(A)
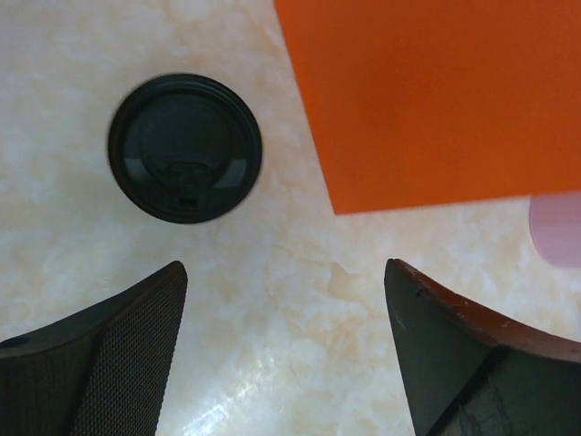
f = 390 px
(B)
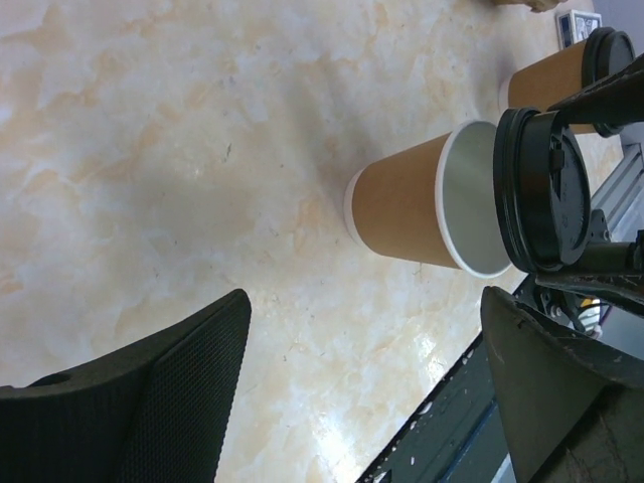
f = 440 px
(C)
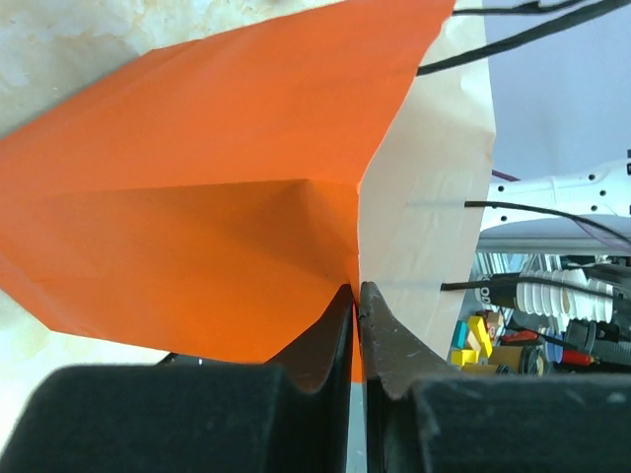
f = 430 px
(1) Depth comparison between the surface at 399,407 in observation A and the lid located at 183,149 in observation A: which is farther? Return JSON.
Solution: {"answer": "surface at 399,407 in observation A"}
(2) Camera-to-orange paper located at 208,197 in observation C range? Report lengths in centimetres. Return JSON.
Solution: {"answer_cm": 13.8}
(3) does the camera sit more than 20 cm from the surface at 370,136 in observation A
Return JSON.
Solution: {"answer": true}
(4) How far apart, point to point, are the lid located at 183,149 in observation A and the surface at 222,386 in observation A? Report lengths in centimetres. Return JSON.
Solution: {"answer_cm": 17.7}
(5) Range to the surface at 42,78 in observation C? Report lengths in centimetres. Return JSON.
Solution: {"answer_cm": 32.9}
